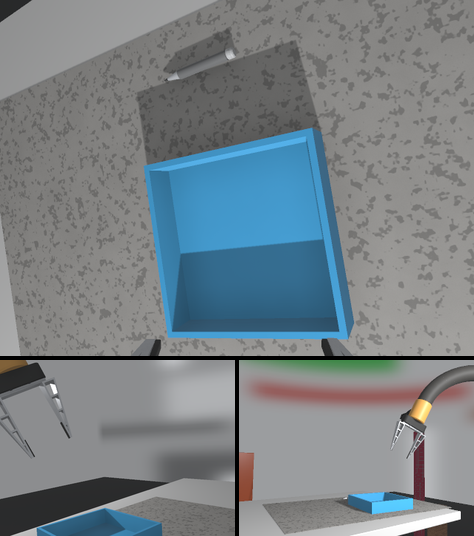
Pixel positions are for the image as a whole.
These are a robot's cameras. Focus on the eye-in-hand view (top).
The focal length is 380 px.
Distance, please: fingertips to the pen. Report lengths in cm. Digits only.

29.3

